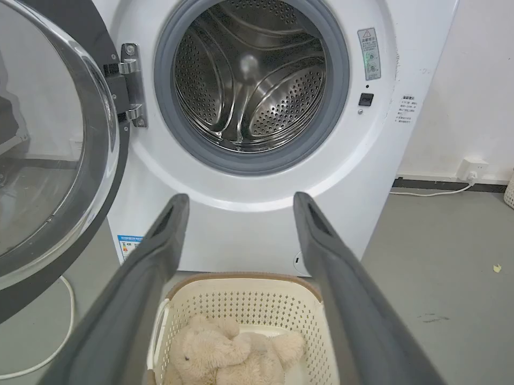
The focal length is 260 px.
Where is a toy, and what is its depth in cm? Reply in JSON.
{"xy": [218, 357], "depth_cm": 40.9}
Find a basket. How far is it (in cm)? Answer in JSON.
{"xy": [272, 302], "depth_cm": 54.2}
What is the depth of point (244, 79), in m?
0.785
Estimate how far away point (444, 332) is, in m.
0.589
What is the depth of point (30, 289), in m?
0.336
